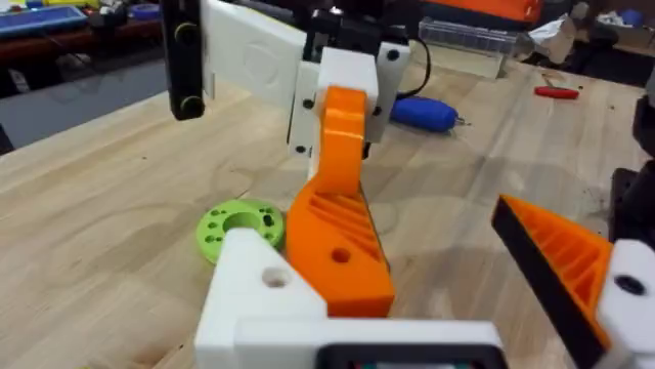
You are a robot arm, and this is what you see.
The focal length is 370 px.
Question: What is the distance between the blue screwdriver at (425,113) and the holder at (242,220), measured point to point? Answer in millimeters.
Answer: 333

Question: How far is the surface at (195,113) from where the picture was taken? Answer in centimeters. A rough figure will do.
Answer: 35

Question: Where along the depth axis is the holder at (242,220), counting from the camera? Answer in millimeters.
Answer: 403

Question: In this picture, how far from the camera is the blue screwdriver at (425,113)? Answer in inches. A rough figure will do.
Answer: 23

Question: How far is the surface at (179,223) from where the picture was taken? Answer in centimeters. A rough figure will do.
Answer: 41

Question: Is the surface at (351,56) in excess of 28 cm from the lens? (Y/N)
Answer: N

